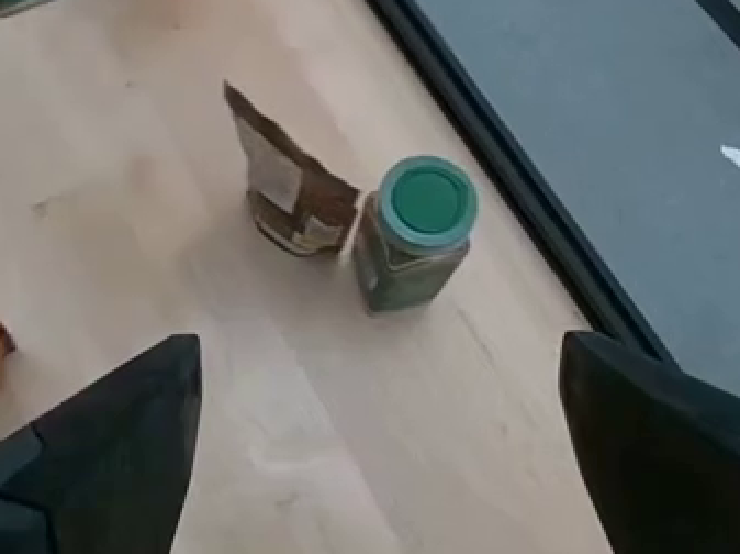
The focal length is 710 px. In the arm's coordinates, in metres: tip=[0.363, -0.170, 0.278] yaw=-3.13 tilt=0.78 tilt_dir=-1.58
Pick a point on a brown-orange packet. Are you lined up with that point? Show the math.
Brown-orange packet: at (295, 187)
Where the gripper would land if lowered straight down: (320, 498)
Gap right in the image ≈ -0.014 m
Gap up in the image ≈ 0.138 m
Image right, in the arm's axes = (cos(yaw), sin(yaw)) = (cos(-3.13), sin(-3.13)) = (-1.000, -0.012)
Image up, in the arm's axes = (-sin(yaw), cos(yaw)) = (0.012, -1.000)
Move = gap right · image right + gap up · image up = -0.014 · (-1.000, -0.012) + 0.138 · (0.012, -1.000) = (0.016, -0.138) m
New position = tip + move = (0.363, -0.170) + (0.016, -0.138) = (0.379, -0.308) m
Length of the move = √(0.016² + (-0.138)²) = 0.139 m
Lined up (within 0.02 m)? 0.139 ≥ 0.02, so no
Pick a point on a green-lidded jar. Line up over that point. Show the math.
Green-lidded jar: at (418, 236)
Where the gripper would land if lowered straight down: (320, 498)
Gap right in the image ≈ 0.039 m
Gap up in the image ≈ 0.100 m
Image right, in the arm's axes = (cos(yaw), sin(yaw)) = (cos(-3.13), sin(-3.13)) = (-1.000, -0.012)
Image up, in the arm's axes = (-sin(yaw), cos(yaw)) = (0.012, -1.000)
Move = gap right · image right + gap up · image up = 0.039 · (-1.000, -0.012) + 0.100 · (0.012, -1.000) = (-0.038, -0.100) m
New position = tip + move = (0.363, -0.170) + (-0.038, -0.100) = (0.325, -0.270) m
Length of the move = √((-0.038)² + (-0.100)²) = 0.107 m
Lined up to begin with (within 0.02 m)? 0.107 ≥ 0.02, so no
